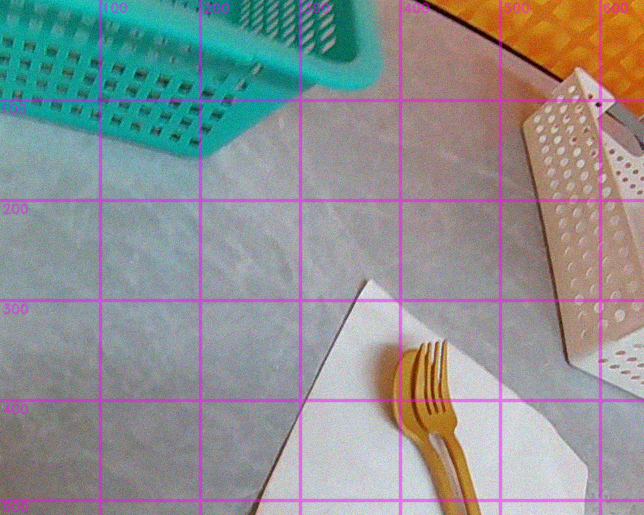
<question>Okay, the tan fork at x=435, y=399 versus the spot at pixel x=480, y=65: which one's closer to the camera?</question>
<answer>the tan fork at x=435, y=399</answer>
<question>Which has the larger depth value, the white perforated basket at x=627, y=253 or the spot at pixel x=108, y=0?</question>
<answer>the white perforated basket at x=627, y=253</answer>
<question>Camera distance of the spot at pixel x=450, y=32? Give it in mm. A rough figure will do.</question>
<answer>601 mm</answer>
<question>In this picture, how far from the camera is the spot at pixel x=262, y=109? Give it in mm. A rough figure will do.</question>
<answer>278 mm</answer>
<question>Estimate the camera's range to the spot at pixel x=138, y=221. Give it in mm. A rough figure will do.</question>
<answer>284 mm</answer>
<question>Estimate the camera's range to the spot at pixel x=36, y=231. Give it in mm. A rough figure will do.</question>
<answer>252 mm</answer>
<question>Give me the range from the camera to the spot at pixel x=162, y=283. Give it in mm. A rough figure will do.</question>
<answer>274 mm</answer>
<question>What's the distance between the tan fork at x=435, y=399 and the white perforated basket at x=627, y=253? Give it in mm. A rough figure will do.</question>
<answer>196 mm</answer>
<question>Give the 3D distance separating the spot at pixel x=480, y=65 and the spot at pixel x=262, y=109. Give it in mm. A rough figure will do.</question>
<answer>390 mm</answer>
